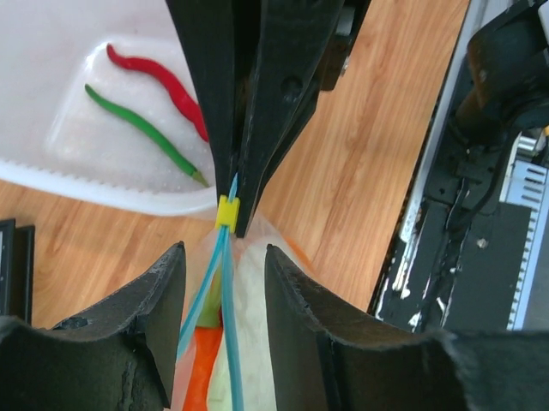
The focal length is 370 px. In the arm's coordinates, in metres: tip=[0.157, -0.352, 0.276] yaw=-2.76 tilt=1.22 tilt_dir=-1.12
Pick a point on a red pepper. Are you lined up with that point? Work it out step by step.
Red pepper: at (147, 66)
Where the gripper would land if lowered straight down: (270, 303)
Gap right in the image ≈ -0.147 m
Gap up in the image ≈ 0.299 m
Image right, in the arm's axes = (cos(yaw), sin(yaw)) = (cos(-2.76), sin(-2.76)) = (-0.928, -0.372)
Image up, in the arm's axes = (-sin(yaw), cos(yaw)) = (0.372, -0.928)
Move = gap right * image right + gap up * image up = -0.147 * (-0.928, -0.372) + 0.299 * (0.372, -0.928) = (0.248, -0.223) m
Goal = tip + move = (0.157, -0.352) + (0.248, -0.223) = (0.405, -0.575) m
Length of the move = sqrt(0.248^2 + (-0.223)^2) = 0.334 m
Lined up (within 0.02 m)? 0.334 >= 0.02, so no
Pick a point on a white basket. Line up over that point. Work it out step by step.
White basket: at (18, 124)
Where the gripper would land if lowered straight down: (270, 303)
Gap right in the image ≈ -0.285 m
Gap up in the image ≈ 0.202 m
Image right, in the arm's axes = (cos(yaw), sin(yaw)) = (cos(-2.76), sin(-2.76)) = (-0.928, -0.372)
Image up, in the arm's axes = (-sin(yaw), cos(yaw)) = (0.372, -0.928)
Move = gap right * image right + gap up * image up = -0.285 * (-0.928, -0.372) + 0.202 * (0.372, -0.928) = (0.340, -0.081) m
Goal = tip + move = (0.157, -0.352) + (0.340, -0.081) = (0.497, -0.433) m
Length of the move = sqrt(0.340^2 + (-0.081)^2) = 0.350 m
Lined up before moving (within 0.02 m)? 0.350 >= 0.02, so no
